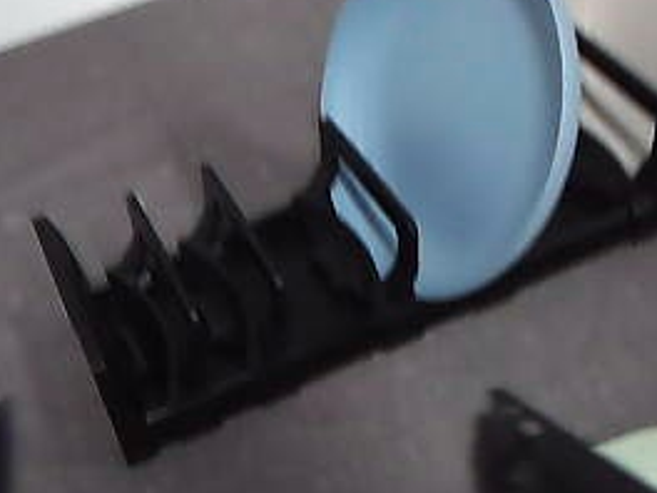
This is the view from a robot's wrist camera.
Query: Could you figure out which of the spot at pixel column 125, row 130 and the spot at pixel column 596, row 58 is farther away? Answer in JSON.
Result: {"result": "spot at pixel column 125, row 130"}
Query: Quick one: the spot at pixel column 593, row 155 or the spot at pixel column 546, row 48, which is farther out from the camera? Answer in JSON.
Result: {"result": "spot at pixel column 593, row 155"}
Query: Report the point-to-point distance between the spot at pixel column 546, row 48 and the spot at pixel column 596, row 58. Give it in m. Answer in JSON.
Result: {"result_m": 0.110}
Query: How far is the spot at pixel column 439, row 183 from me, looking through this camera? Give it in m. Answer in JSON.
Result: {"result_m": 0.603}
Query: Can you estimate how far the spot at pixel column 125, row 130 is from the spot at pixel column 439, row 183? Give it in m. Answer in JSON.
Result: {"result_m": 0.256}
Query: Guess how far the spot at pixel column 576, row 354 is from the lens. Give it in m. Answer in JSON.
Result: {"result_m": 0.590}
